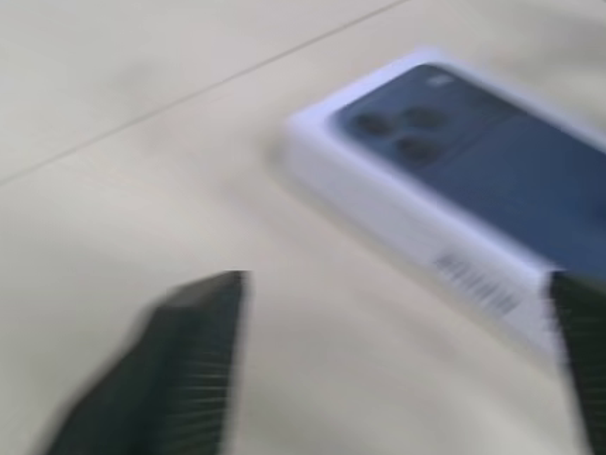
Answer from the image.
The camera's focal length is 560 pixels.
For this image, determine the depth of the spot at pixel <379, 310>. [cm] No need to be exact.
~17 cm
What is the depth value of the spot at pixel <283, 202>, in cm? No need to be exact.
~21 cm
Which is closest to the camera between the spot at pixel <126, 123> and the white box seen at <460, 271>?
The white box seen at <460, 271>
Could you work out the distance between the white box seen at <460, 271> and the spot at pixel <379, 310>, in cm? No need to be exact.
~3 cm
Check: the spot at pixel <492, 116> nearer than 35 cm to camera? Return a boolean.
True
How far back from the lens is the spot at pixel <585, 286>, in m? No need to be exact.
~0.09 m
